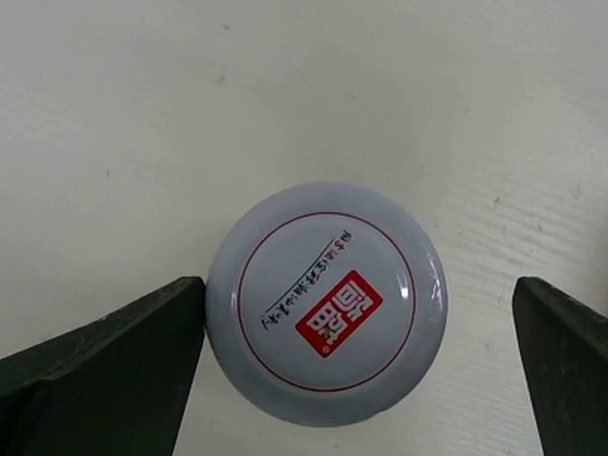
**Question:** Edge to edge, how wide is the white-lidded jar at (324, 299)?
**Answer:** 2.4 inches

